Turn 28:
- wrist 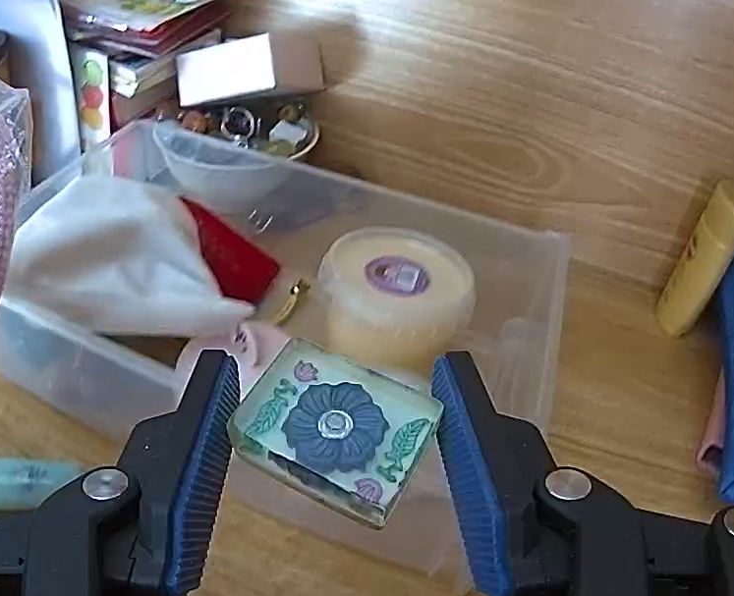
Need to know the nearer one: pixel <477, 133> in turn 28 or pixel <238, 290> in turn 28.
pixel <238, 290> in turn 28

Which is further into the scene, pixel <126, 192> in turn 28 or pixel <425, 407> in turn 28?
pixel <126, 192> in turn 28

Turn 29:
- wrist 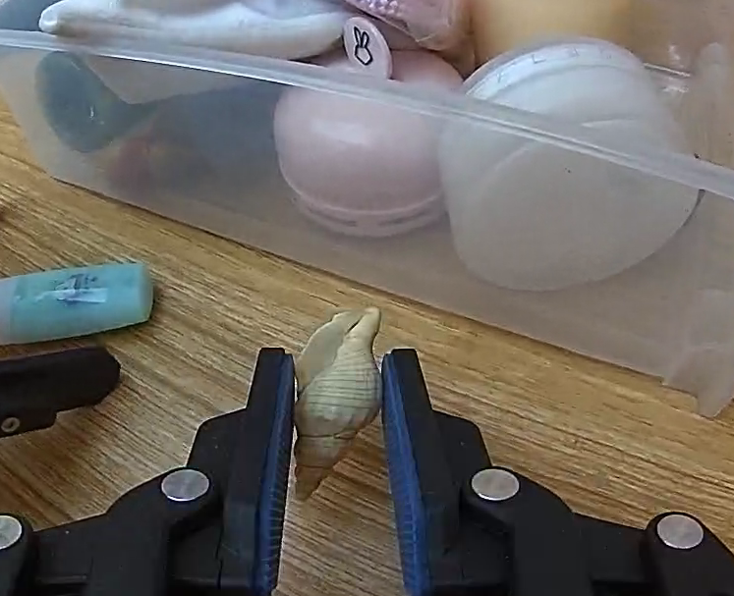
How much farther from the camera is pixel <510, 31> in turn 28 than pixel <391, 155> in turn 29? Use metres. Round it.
0.22 metres

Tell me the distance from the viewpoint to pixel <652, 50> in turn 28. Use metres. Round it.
0.32 metres

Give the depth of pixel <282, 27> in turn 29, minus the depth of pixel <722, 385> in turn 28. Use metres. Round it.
-0.16 metres

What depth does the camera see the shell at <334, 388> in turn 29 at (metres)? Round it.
0.12 metres

